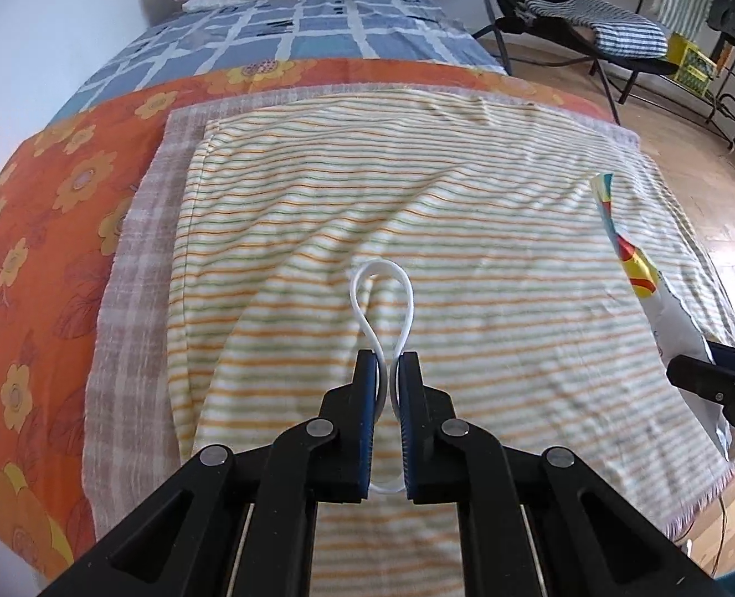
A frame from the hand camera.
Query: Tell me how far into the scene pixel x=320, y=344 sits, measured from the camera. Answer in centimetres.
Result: 20.0 centimetres.
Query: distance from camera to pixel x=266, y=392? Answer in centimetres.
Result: 18.4 centimetres.
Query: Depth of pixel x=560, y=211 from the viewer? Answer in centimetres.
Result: 26.7 centimetres.
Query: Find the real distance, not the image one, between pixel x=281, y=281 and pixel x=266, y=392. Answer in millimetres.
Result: 71 millimetres.
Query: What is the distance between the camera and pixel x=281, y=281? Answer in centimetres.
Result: 21.5 centimetres.
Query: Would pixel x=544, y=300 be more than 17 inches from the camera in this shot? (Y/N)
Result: N.
